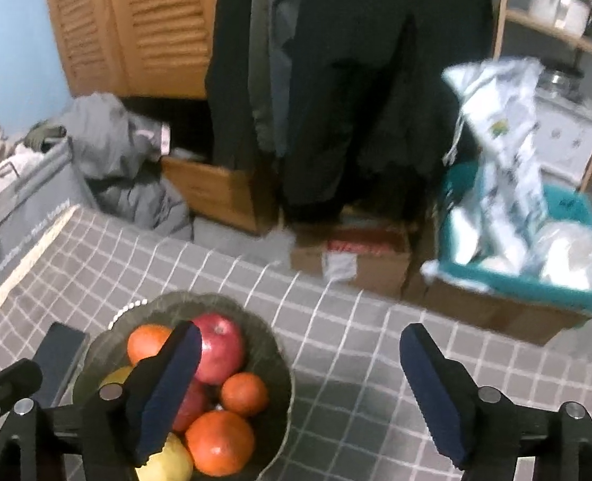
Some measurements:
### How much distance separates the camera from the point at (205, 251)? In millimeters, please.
430 millimeters from the camera.

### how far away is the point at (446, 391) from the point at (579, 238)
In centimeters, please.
Around 53.8 centimeters, point to point.

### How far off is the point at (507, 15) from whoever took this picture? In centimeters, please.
Close to 42.4 centimeters.

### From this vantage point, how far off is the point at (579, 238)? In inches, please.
About 15.5 inches from the camera.

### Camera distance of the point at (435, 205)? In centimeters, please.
Approximately 56.7 centimeters.

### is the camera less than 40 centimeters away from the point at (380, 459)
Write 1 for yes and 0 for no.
1

